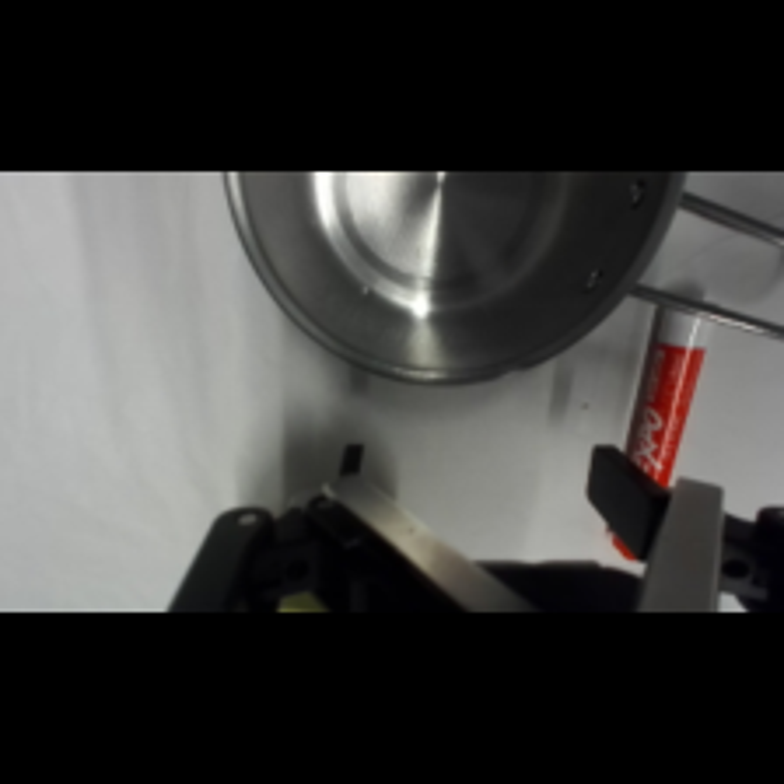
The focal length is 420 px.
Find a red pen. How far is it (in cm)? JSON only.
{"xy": [666, 407], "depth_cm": 17.5}
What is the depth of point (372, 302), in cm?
17.3
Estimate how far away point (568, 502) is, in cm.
21.1
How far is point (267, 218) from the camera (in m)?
0.14
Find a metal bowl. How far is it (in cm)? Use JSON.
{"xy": [439, 264], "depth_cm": 17.5}
